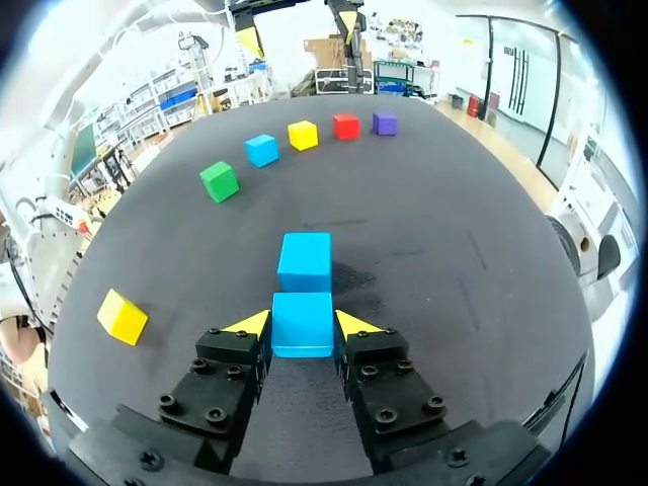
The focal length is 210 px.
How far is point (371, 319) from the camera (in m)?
0.123
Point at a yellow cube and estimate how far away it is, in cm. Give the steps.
Pixel: (302, 132)
Edge pixels: (288, 137), (317, 133)
Span in pixels = sqrt((317 - 288)^2 + (137 - 133)^2) = 29 px
Physical span ≈ 3.9 cm
Distance from the camera = focal length * physical span / span in pixels = 210 * 3.9 / 29 = 28.2 cm
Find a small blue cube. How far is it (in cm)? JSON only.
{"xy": [261, 147], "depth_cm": 24.0}
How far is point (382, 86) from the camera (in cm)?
299.7
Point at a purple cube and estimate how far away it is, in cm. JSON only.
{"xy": [386, 126], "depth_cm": 28.3}
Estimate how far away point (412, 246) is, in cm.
15.6
